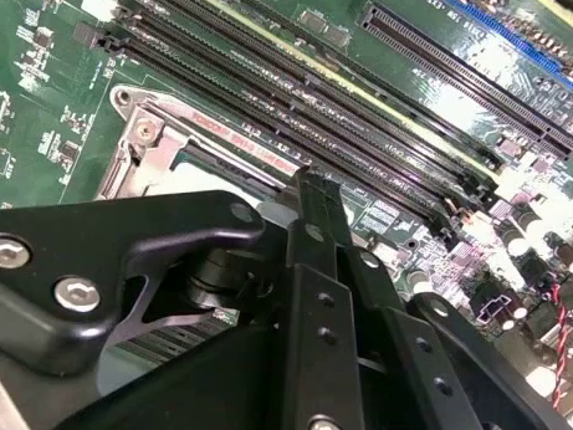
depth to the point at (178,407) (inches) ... 3
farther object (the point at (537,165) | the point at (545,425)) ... point at (537,165)
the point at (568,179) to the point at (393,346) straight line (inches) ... 5
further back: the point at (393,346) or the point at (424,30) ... point at (424,30)
